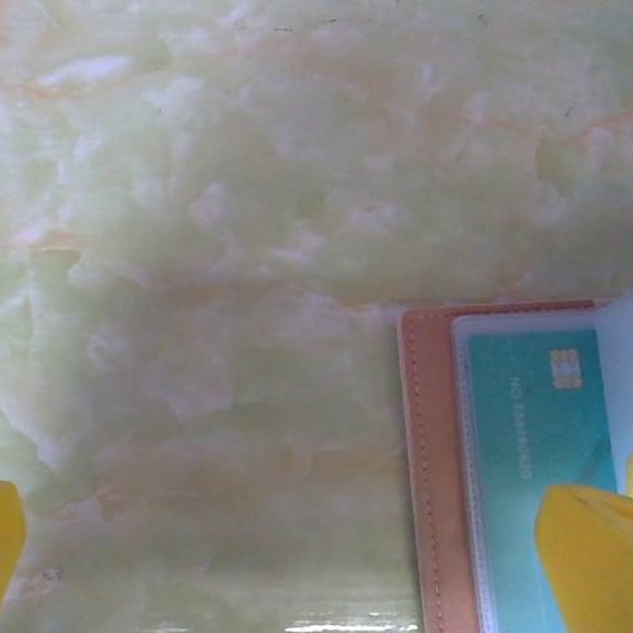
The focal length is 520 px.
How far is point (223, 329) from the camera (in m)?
0.154
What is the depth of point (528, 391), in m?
0.147
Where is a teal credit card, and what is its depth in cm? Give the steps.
Location: (538, 434)
Edges: (471, 484), (614, 479)
Span in pixels = √((614 − 471)² + (484 − 479)²) = 143 px
Physical span ≈ 3.9 cm
Distance from the camera = focal length × physical span / span in pixels = 520 × 3.9 / 143 = 14.2 cm
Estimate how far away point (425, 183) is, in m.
0.163
